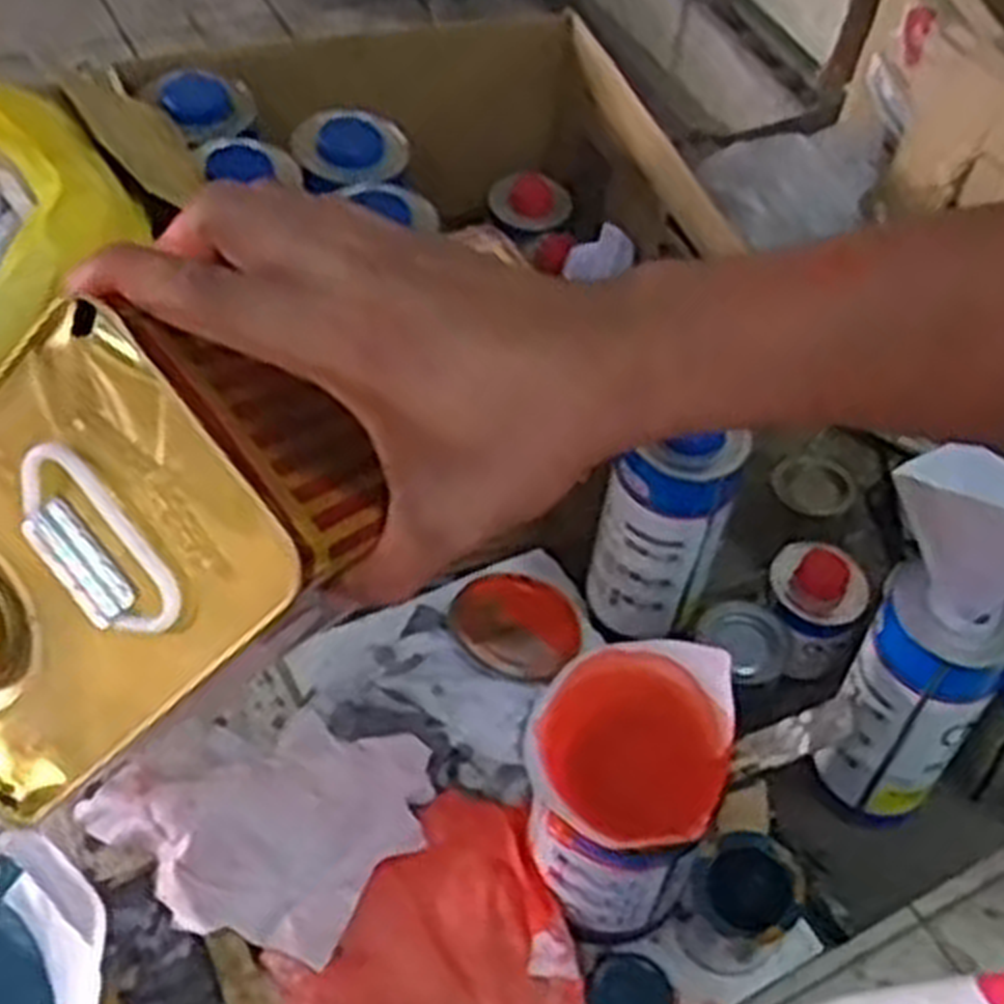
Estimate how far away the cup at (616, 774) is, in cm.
76.2
